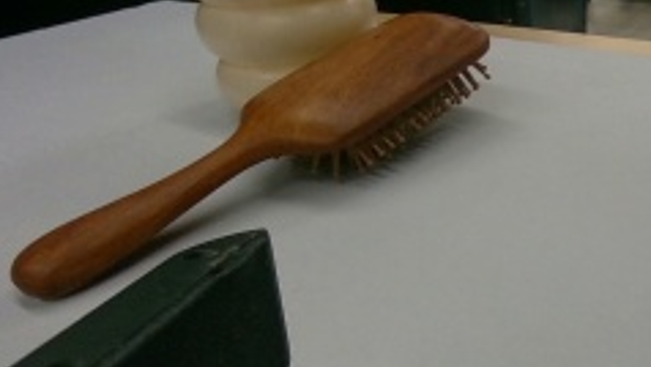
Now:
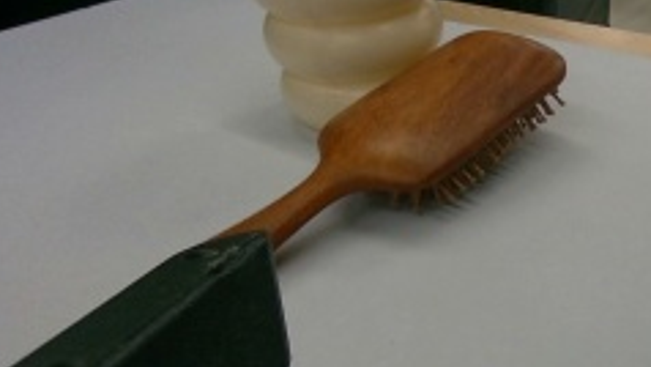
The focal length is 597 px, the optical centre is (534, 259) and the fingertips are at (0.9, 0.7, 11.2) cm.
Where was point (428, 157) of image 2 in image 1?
[342, 119]
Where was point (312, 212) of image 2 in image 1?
[225, 176]
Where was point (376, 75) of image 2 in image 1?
[304, 57]
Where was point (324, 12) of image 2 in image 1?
out of view
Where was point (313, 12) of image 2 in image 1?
out of view
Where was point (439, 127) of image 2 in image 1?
[355, 92]
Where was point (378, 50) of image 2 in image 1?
[306, 32]
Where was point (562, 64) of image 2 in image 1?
[485, 37]
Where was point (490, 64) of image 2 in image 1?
[413, 37]
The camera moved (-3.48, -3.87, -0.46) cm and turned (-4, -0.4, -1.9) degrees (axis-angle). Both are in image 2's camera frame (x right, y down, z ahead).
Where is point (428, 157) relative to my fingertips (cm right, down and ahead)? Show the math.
In image 1: (342, 119)
Lens distortion: small
Corrected for the turn = (342, 119) rotated by (4, 0.4, 1.9) degrees = (348, 68)
Disparity in y = 68 - 157 = -89 px
Pixels from centre = 68 - 259 = -191 px
Depth = (focal length · move down - pixels from centre · move ahead) / disparity = (597 · (-3.87) - (-191) · (-0.46)) / (-89) = (-2310.39 - 87.86) / (-89) = -2398.25 / (-89) = 26.9 cm
Right of the camera = (x - centre x) · depth / focal length = (428 - 534) · 26.9 / 597 = -4.8 cm
Down from the camera = (y - centre y) · depth / focal length = (157 - 259) · 26.9 / 597 = -4.6 cm
Offset = (right, down, depth) - fingertips = (-4.8, -4.6, 26.9) - (0.9, 0.7, 11.2) = (-5.7, -5.3, 15.7) cm
Is that point where the fingertips would close? no
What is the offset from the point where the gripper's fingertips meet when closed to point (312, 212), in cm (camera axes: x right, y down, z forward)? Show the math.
In image 1: (225, 176)
Lens distortion: small
Corrected for the turn = (225, 176) rotated by (4, 0.4, 1.9) degrees = (230, 123)
Disparity in y = 123 - 212 = -89 px
Pixels from centre = 123 - 259 = -136 px
Depth = (focal length · move down - pixels from centre · move ahead) / disparity = (597 · (-3.87) - (-136) · (-0.46)) / (-89) = (-2310.39 - 62.56) / (-89) = -2372.95 / (-89) = 26.7 cm
Right of the camera = (x - centre x) · depth / focal length = (312 - 534) · 26.7 / 597 = -9.9 cm
Down from the camera = (y - centre y) · depth / focal length = (212 - 259) · 26.7 / 597 = -2.1 cm
Offset = (right, down, depth) - fingertips = (-9.9, -2.1, 26.7) - (0.9, 0.7, 11.2) = (-10.8, -2.8, 15.5) cm
Is that point where the fingertips would close? no
